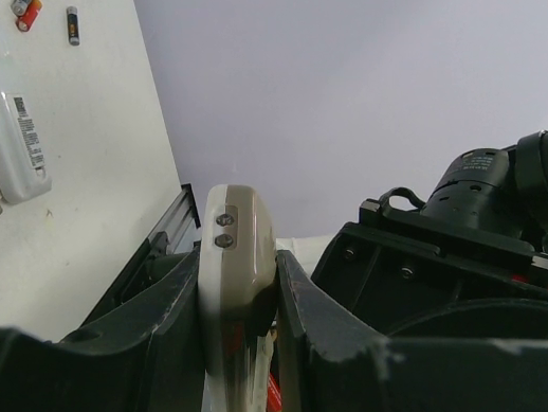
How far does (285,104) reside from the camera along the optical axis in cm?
76.2

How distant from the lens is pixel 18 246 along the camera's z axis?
1.000ft

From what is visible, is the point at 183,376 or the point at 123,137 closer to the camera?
the point at 183,376

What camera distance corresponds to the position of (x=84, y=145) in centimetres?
43.1

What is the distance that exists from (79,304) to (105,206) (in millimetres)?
124

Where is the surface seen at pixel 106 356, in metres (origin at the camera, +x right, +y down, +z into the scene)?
(-0.020, 0.018, 0.048)

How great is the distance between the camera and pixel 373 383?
32 millimetres

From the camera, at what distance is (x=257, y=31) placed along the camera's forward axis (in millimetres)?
721

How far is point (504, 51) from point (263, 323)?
797 mm

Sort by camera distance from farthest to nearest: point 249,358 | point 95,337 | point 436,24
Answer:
point 436,24 > point 249,358 > point 95,337

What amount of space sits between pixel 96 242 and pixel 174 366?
0.382m

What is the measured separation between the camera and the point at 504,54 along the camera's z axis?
2.416 feet

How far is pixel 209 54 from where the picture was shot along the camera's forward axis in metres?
0.733

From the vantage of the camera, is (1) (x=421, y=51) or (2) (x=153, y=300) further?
(1) (x=421, y=51)

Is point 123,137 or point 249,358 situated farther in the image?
point 123,137

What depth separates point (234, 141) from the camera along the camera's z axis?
2.574 ft

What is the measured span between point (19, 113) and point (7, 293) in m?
0.131

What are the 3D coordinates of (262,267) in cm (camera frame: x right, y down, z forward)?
(-0.3, 1.6, 11.1)

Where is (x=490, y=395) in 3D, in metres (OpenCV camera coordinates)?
(0.016, 0.014, 0.031)

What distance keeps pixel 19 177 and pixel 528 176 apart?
330mm

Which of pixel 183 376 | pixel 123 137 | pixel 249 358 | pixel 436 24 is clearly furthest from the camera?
pixel 436 24

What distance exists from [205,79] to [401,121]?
366mm

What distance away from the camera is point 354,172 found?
2.646ft
